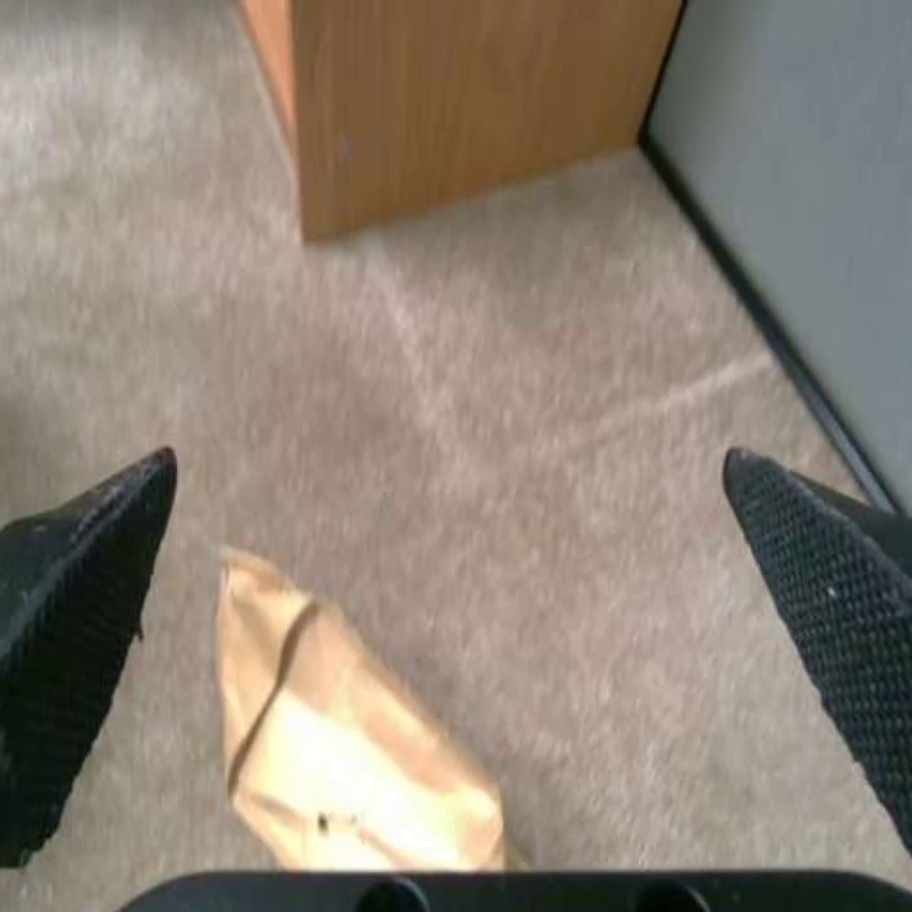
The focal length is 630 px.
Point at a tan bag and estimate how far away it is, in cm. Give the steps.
Pixel: (348, 777)
Edges: (244, 818), (396, 680)
Span in the image = sqrt((396 - 244)^2 + (818 - 680)^2) = 205 px
Real span: about 10.6 cm
Distance = focal length * real span / span in the image = 630 * 10.6 / 205 = 32.6 cm
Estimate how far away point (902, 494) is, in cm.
44.0
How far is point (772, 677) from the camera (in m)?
0.39
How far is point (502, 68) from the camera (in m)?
0.48
